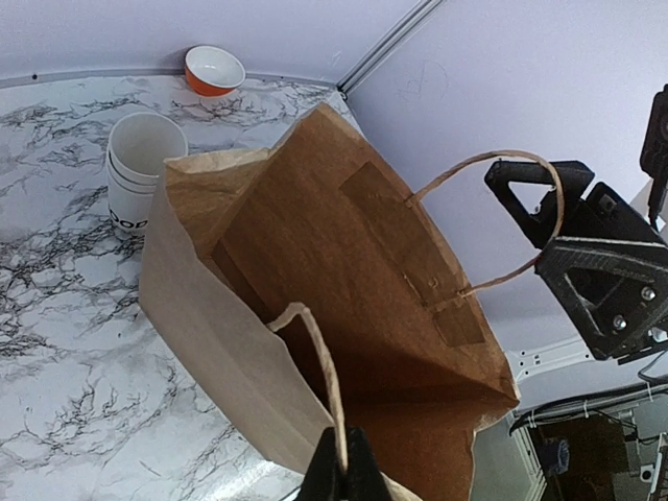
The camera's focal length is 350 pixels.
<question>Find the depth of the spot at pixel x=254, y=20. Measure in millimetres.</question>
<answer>I'd estimate 555 mm.</answer>
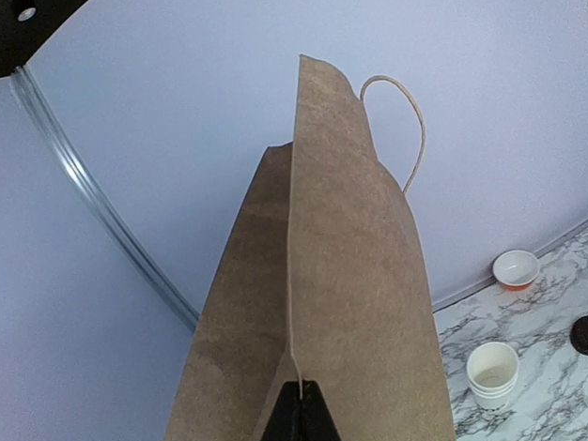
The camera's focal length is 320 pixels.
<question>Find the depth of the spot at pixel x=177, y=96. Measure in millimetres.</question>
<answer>I'd estimate 504 mm.</answer>
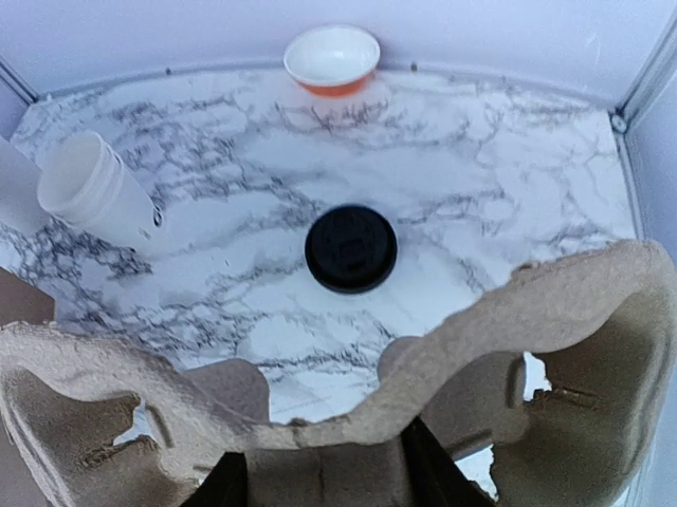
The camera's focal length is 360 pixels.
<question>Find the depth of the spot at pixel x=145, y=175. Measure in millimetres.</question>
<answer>I'd estimate 443 mm.</answer>
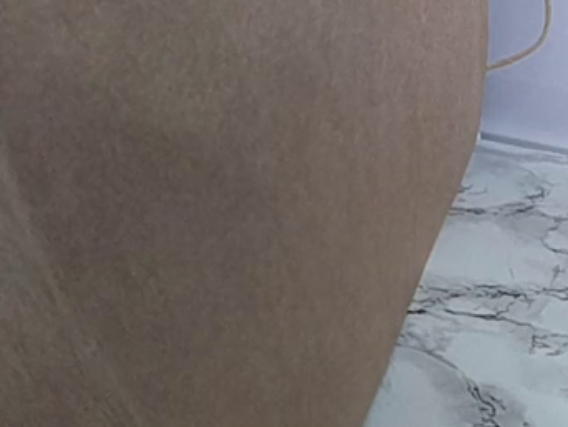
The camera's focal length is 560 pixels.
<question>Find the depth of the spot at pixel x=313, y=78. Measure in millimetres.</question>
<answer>I'd estimate 148 mm.</answer>
